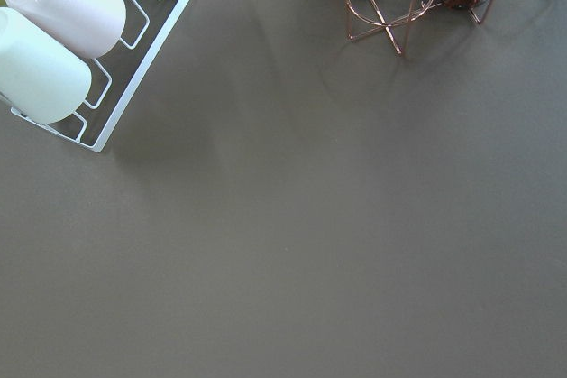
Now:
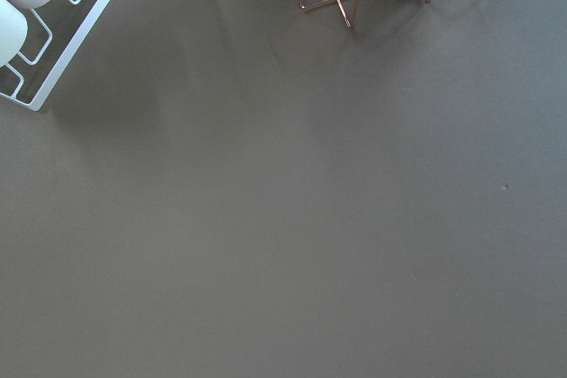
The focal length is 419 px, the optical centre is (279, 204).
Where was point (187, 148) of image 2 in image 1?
[242, 183]
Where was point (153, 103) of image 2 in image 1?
[208, 140]
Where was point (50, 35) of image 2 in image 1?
[109, 80]
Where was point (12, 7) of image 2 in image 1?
[77, 59]
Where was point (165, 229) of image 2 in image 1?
[224, 264]
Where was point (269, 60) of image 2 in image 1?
[319, 92]
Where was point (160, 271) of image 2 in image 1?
[220, 306]
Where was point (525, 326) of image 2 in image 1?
out of view
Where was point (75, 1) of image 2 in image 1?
[131, 46]
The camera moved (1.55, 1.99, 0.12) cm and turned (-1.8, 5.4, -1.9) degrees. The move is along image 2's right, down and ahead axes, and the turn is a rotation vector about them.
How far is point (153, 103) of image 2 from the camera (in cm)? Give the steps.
In image 1: (208, 140)
Lens distortion: small
With the camera's turn undone = (208, 140) rotated by (1.8, -5.4, 1.9) degrees = (169, 122)
Parallax in y = 122 - 103 = 19 px
Pixels from centre = 122 - 204 = -82 px
Depth = (focal length · move down - pixels from centre · move ahead) / parallax = (419 · 1.99 - (-82) · 0.12) / 19 = (833.81 - (-9.84)) / 19 = 843.65 / 19 = 44.4 cm
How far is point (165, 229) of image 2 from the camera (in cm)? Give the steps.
In image 1: (224, 264)
Lens distortion: small
With the camera's turn undone = (224, 264) rotated by (1.8, -5.4, 1.9) degrees = (182, 249)
Parallax in y = 249 - 229 = 20 px
Pixels from centre = 249 - 204 = 45 px
Depth = (focal length · move down - pixels from centre · move ahead) / parallax = (419 · 1.99 - 45 · 0.12) / 20 = (833.81 - 5.4) / 20 = 828.41 / 20 = 41.4 cm
